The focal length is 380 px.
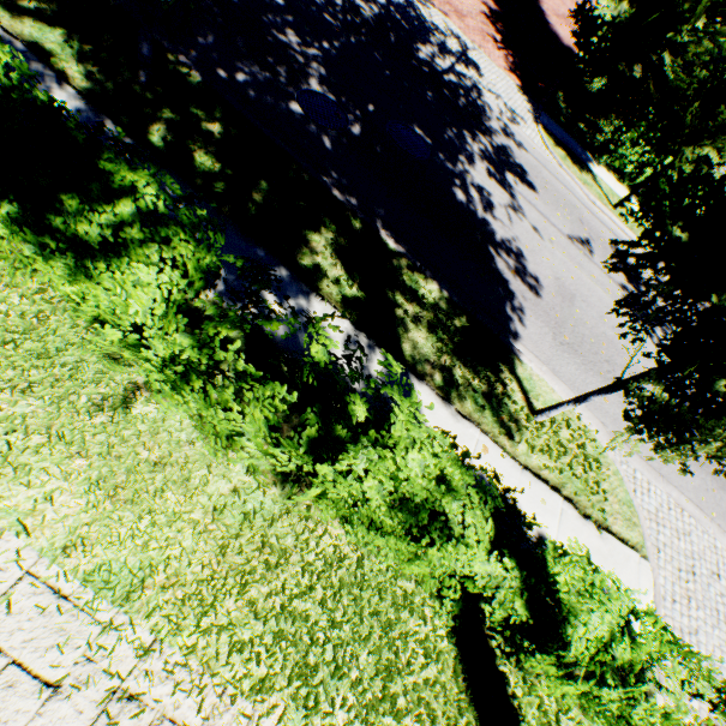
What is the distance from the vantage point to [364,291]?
231 inches

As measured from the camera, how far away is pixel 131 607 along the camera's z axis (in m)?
3.15

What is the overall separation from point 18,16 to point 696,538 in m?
13.5

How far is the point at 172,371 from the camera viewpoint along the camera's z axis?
11.3ft

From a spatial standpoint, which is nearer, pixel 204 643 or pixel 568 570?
pixel 204 643

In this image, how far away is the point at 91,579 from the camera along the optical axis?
10.2ft

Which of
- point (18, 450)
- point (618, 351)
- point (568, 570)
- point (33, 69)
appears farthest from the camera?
point (618, 351)

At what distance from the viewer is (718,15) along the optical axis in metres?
12.5

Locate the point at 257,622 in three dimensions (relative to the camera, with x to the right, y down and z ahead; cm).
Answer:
(-97, 239, 352)

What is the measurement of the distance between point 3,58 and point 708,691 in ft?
30.6

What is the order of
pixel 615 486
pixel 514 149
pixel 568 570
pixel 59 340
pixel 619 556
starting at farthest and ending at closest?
pixel 514 149, pixel 615 486, pixel 619 556, pixel 568 570, pixel 59 340

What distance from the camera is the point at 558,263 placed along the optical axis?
31.4 ft

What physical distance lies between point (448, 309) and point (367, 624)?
4.73 m

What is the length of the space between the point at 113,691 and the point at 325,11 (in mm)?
13389

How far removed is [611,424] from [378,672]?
6289mm

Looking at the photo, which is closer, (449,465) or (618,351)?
(449,465)

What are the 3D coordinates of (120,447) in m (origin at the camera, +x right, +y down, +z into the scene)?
(-2.31, 0.80, 3.61)

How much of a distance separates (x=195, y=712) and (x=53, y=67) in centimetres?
752

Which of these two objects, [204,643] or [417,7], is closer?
[204,643]

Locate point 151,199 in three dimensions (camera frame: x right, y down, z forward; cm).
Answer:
(-194, -150, 349)

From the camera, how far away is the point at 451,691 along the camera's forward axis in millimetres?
3982

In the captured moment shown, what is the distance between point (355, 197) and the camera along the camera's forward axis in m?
7.01

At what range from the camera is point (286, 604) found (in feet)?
12.1
